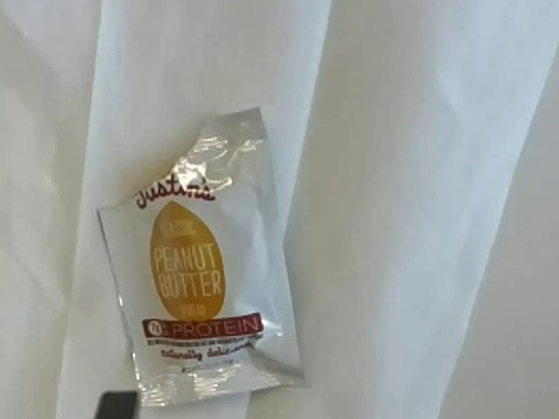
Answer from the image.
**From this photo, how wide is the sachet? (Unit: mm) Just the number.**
71

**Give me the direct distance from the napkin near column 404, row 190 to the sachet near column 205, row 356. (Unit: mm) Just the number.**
100

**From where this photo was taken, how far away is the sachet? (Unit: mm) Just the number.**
327

